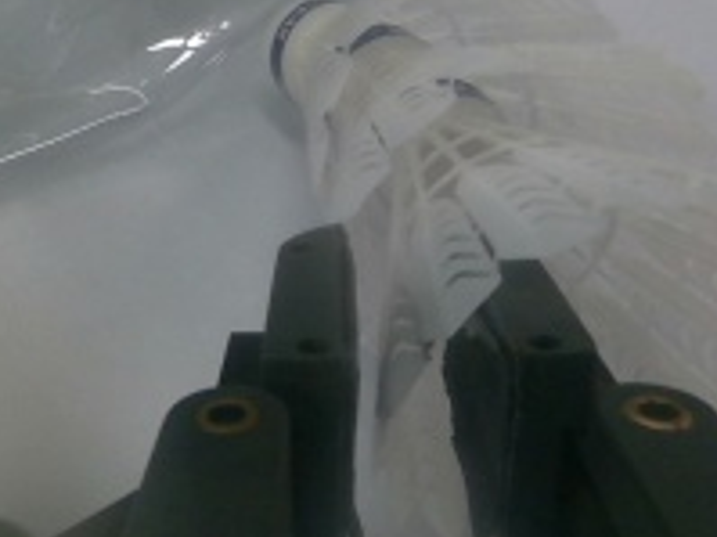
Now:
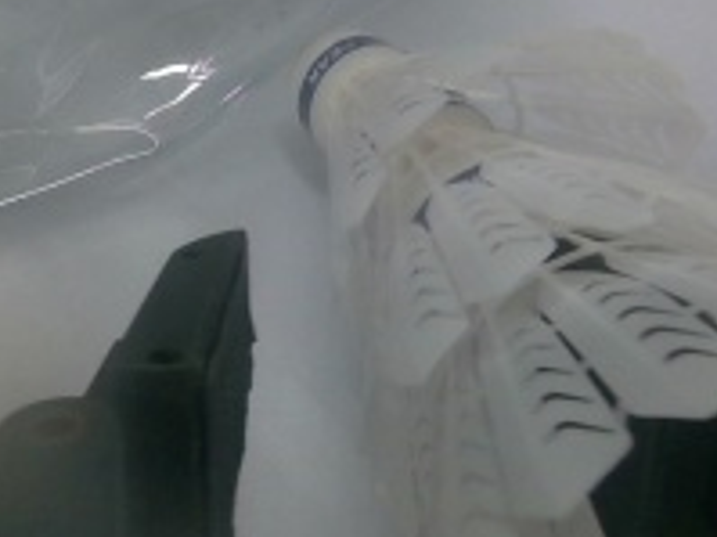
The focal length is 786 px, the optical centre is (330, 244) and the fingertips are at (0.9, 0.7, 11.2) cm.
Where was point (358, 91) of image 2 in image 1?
[332, 53]
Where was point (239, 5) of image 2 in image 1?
out of view
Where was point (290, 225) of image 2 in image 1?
[269, 174]
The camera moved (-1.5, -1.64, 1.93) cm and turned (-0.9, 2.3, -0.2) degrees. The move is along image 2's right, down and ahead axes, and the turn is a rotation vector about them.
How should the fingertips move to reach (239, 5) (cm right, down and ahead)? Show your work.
Match in image 1: out of view, so can't triangulate
Estimated depth ~ 21.1 cm
Right of the camera = (x - centre x) * depth / focal length = (239 - 330) * 21.1 / 786 = -2.4 cm
Down from the camera = (y - centre y) * depth / focal length = (5 - 244) * 21.1 / 786 = -6.4 cm
Offset = (right, down, depth) - fingertips = (-2.4, -6.4, 21.1) - (0.9, 0.7, 11.2) = (-3.3, -7.1, 9.9) cm
Would the fingertips close on that exact spot? no
